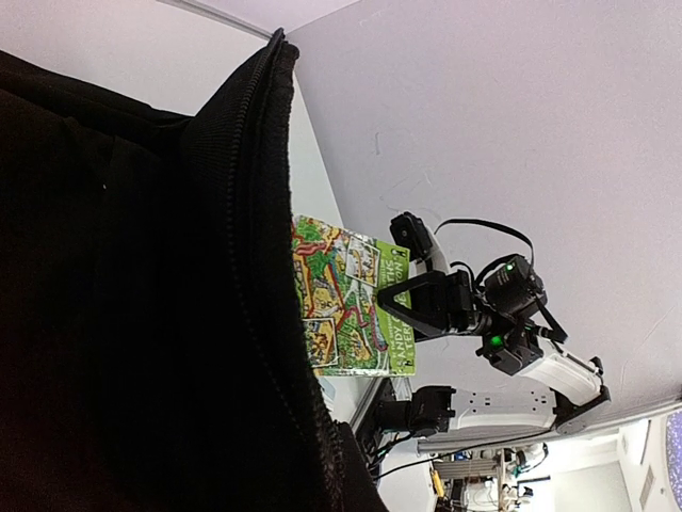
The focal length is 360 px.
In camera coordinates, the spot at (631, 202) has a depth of 0.535 m.
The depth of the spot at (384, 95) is 0.674 m.
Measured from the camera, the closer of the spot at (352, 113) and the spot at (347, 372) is the spot at (347, 372).
